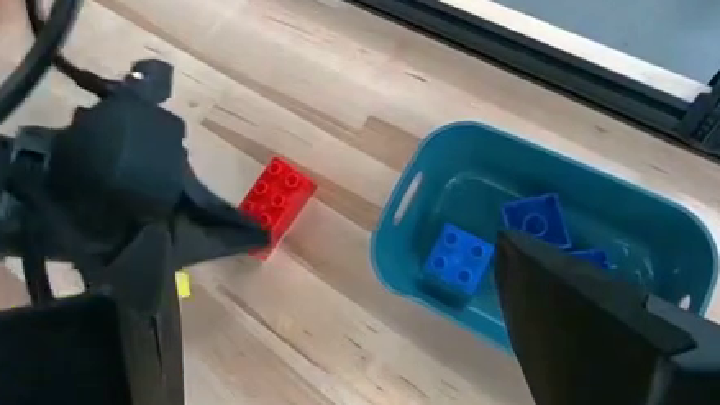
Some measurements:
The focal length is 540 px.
<question>Is the list [the blue block @ 461,254, the red block @ 282,189] already sorted by image x from largest to smallest, with x growing rightward?
Options: yes | no</question>
<answer>yes</answer>
<question>To push the teal tray @ 476,168 off the nearer of the photo's left and right edges, which side of it do I poke, right or left?
Options: left | right</question>
<answer>left</answer>
<question>If pixel rows were numbered from the bottom of the photo upward, which of the red block @ 282,189 or the blue block @ 461,254 would sit on a lower-numbered row?
Options: the red block | the blue block</question>
<answer>the blue block</answer>
<question>Knock the blue block @ 461,254 into the red block @ 282,189: which way does the red block @ 282,189 go on camera, left or right?
Options: right | left</question>
<answer>left</answer>
